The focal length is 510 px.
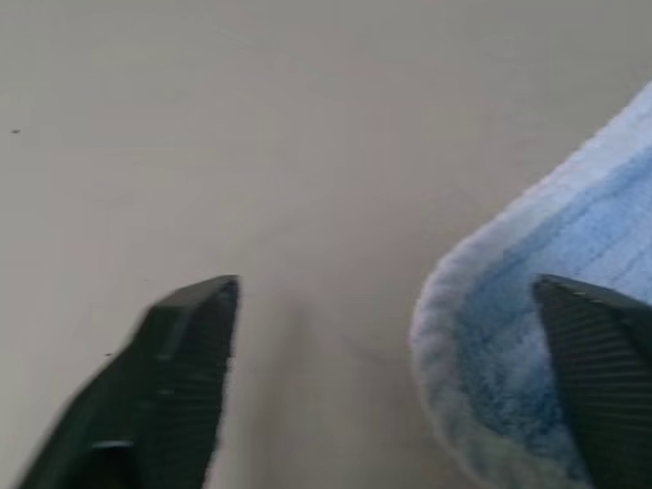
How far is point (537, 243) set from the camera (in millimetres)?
111

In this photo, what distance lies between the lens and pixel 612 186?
11.5 cm

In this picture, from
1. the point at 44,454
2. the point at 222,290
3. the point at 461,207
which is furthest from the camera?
the point at 461,207

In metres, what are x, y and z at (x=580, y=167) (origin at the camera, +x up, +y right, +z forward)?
(0.019, 0.061, 0.120)

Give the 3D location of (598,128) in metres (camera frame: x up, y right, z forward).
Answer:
(0.030, 0.070, 0.128)

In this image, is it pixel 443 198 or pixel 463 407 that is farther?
pixel 443 198

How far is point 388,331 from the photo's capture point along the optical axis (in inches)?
4.33

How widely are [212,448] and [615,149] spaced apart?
0.112 metres

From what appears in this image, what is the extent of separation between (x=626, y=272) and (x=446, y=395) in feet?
0.163

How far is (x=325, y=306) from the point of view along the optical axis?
0.116m

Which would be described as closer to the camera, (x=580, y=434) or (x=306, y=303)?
(x=580, y=434)

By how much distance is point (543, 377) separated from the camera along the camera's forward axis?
0.094m

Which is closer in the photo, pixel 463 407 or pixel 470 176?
pixel 463 407

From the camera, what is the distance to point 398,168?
13.3 centimetres

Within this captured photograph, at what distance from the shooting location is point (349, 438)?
98mm

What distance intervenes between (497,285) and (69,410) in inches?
3.22

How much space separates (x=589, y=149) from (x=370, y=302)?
67mm

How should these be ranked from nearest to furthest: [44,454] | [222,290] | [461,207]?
[44,454], [222,290], [461,207]

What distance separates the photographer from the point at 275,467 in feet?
0.316

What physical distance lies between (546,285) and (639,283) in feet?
0.101

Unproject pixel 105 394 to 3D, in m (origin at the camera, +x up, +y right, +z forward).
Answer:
(-0.019, -0.028, 0.064)

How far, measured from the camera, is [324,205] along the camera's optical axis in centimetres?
13.1
